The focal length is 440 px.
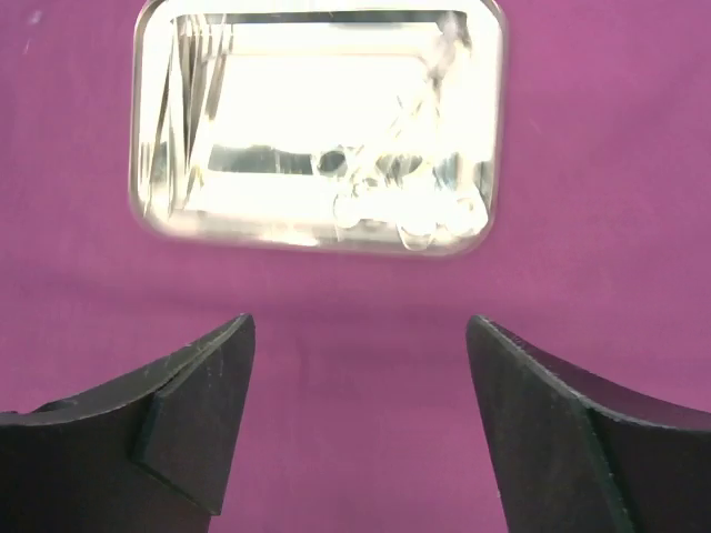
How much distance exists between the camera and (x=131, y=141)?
0.305 metres

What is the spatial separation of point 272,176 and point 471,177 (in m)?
0.129

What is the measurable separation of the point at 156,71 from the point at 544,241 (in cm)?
28.3

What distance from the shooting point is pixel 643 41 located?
0.252m

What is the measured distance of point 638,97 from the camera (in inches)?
10.02

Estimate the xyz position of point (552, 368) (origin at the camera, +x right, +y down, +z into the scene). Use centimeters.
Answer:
(4.1, 2.1, 9.6)

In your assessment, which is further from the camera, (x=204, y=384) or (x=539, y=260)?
(x=539, y=260)

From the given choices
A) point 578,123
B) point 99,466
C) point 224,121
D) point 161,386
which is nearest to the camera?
point 99,466

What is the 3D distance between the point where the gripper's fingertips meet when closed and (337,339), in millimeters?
146

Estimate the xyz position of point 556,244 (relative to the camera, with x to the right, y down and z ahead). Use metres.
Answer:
(0.118, -0.018, 0.267)

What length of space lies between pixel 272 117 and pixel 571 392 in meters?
0.261

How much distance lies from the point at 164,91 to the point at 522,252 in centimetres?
26.2

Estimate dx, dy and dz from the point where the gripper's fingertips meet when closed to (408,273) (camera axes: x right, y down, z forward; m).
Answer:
(0.030, -0.018, 0.133)

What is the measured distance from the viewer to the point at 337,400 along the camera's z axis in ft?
0.970

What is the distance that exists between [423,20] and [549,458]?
0.871 feet

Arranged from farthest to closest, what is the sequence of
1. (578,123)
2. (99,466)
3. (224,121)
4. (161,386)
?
(224,121)
(578,123)
(161,386)
(99,466)

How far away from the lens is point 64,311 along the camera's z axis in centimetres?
32.3

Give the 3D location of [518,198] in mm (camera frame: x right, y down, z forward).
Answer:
(95, -46, 269)

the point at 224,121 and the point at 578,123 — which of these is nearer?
the point at 578,123

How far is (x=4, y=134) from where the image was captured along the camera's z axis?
32.0 cm

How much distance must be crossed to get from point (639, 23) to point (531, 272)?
157 millimetres

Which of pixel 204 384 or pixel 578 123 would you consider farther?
pixel 578 123

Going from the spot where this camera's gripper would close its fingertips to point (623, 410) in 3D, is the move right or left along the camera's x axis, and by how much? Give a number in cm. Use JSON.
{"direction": "right", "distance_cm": 4.3}

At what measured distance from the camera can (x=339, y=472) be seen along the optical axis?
299mm

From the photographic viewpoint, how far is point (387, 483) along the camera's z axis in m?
0.295

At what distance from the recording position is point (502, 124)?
266 millimetres

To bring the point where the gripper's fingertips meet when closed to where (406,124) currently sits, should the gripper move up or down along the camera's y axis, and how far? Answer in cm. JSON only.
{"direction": "up", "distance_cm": 11.1}
